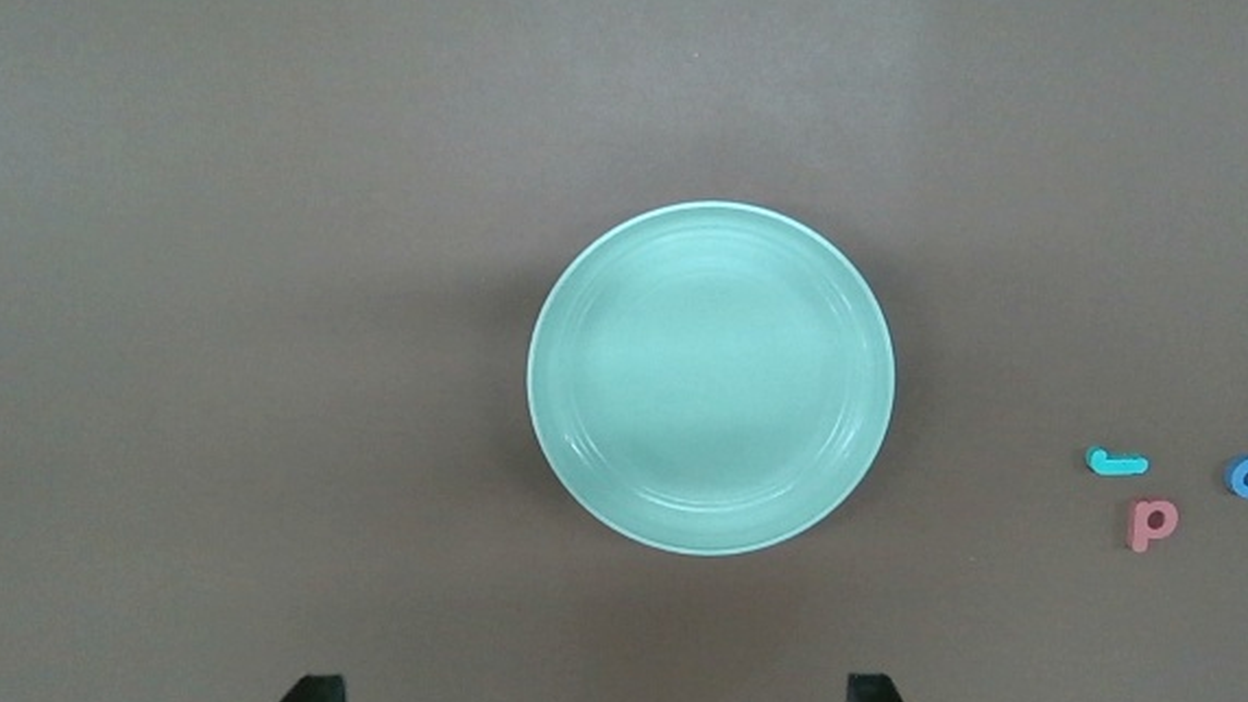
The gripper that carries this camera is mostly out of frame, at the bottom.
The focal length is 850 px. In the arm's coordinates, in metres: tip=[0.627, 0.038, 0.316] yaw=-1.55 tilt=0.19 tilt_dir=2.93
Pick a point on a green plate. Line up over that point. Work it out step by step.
Green plate: at (712, 347)
Going straight down, the gripper lands at: (658, 329)
Error right in the image ~ 0.031 m
Error up in the image ~ -0.012 m
Image right, in the arm's axes = (cos(yaw), sin(yaw)) = (cos(-1.55), sin(-1.55)) = (0.021, -1.000)
Image up, in the arm's axes = (-sin(yaw), cos(yaw)) = (1.000, 0.021)
Move = error right * image right + error up * image up = 0.031 * (0.021, -1.000) + (-0.012) * (1.000, 0.021) = (-0.011, -0.031) m
New position = tip + move = (0.627, 0.038) + (-0.011, -0.031) = (0.616, 0.007) m
Distance to move = sqrt((-0.011)**2 + (-0.031)**2) = 0.033 m
Lined up to begin with (within 0.02 m)? 0.033 >= 0.02, so no
